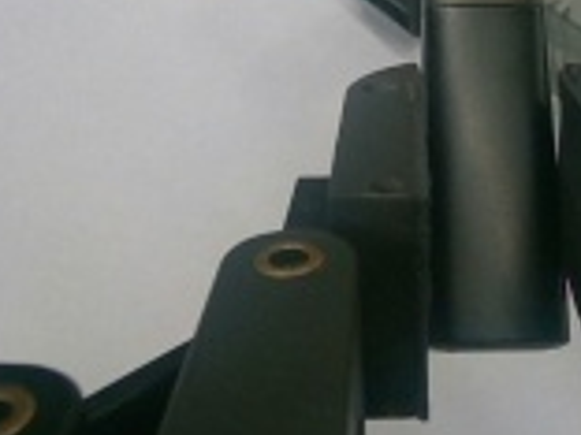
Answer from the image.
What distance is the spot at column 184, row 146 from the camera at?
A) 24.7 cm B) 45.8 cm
A) 24.7 cm

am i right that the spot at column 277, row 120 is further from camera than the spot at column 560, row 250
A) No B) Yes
B) Yes

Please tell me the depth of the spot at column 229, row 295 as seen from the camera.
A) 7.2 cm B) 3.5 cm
A) 7.2 cm

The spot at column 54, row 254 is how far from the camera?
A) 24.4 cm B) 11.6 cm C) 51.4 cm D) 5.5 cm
A) 24.4 cm

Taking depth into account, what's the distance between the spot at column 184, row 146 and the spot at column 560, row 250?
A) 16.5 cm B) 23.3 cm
A) 16.5 cm

